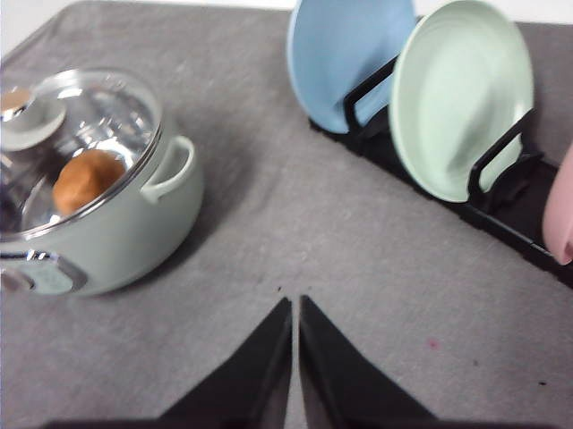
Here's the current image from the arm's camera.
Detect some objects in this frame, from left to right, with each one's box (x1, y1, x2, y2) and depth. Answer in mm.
glass pot lid: [0, 69, 162, 241]; 490 mm
orange bread roll: [53, 149, 124, 215]; 434 mm
blue plate: [287, 0, 415, 133]; 485 mm
black dish rack: [309, 58, 573, 288]; 434 mm
light green plate: [389, 0, 534, 202]; 432 mm

